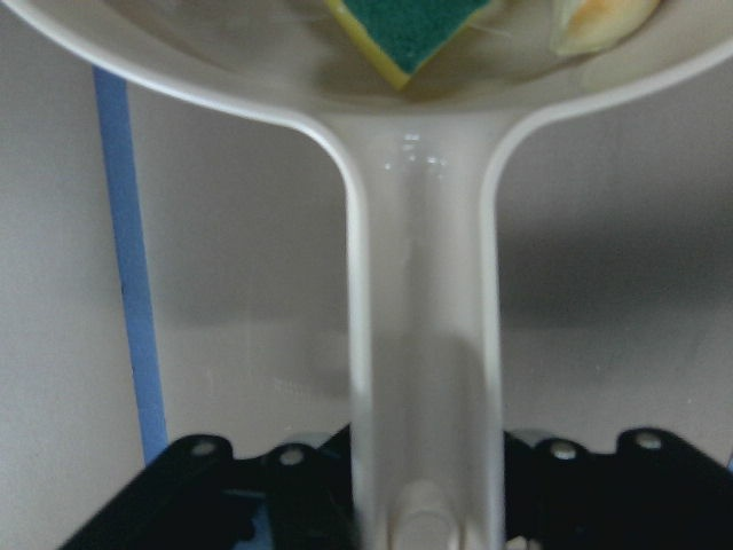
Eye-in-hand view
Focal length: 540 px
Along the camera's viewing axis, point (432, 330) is 13 centimeters out.
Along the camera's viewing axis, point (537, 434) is 12 centimeters out.
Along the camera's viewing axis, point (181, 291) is 19 centimeters out.
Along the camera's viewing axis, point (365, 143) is 13 centimeters out.
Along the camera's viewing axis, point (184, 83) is 14 centimeters out.
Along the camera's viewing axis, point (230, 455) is 11 centimeters out.
